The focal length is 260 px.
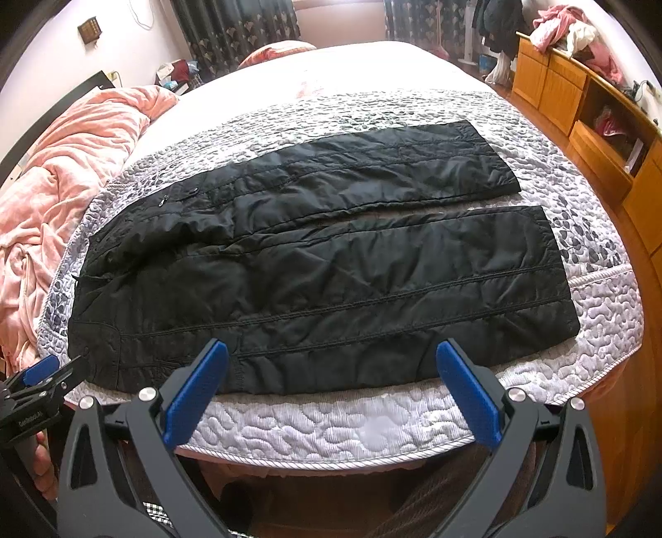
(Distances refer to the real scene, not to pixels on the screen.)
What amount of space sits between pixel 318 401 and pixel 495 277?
254 mm

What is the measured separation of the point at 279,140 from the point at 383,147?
23.3 centimetres

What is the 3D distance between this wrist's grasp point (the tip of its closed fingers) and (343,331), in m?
0.151

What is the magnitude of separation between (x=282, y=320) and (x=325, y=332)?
0.055m

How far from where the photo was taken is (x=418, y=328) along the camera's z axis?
0.856 feet

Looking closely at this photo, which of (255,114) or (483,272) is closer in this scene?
(483,272)

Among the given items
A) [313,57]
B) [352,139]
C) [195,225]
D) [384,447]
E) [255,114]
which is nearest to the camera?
[384,447]

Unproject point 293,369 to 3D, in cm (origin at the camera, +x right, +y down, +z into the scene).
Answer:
(-4.4, 11.0, 26.8)

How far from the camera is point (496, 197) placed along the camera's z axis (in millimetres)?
332

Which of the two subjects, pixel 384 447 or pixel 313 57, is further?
pixel 313 57

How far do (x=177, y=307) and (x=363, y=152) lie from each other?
38.5 centimetres

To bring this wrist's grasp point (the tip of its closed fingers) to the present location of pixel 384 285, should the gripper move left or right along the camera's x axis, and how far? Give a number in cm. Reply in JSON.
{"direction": "right", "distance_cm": 5.9}

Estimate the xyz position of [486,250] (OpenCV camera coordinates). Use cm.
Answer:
(19.8, -2.7, 28.1)

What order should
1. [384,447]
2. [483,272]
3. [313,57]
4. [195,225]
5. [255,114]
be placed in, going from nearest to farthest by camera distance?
[384,447] → [483,272] → [195,225] → [255,114] → [313,57]

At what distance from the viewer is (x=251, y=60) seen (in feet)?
4.344

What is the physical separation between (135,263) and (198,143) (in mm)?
404

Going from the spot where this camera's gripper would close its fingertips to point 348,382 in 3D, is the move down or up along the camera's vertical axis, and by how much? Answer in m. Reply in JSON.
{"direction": "down", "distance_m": 0.083}

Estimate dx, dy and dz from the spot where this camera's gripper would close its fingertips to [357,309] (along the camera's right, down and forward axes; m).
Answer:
(0.027, 0.006, 0.154)

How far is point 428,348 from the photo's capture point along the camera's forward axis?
25.0 centimetres

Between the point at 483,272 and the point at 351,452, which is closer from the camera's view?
the point at 351,452

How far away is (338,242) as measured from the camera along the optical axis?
318 millimetres

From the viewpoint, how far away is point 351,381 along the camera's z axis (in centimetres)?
25.5

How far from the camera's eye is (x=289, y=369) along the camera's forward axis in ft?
0.883

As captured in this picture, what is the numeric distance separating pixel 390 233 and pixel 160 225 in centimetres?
37.5

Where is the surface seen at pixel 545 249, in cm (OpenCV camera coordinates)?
(29.8, -3.1, 26.0)

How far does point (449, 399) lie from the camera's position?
0.748 ft

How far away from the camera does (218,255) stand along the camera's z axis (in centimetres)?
33.9
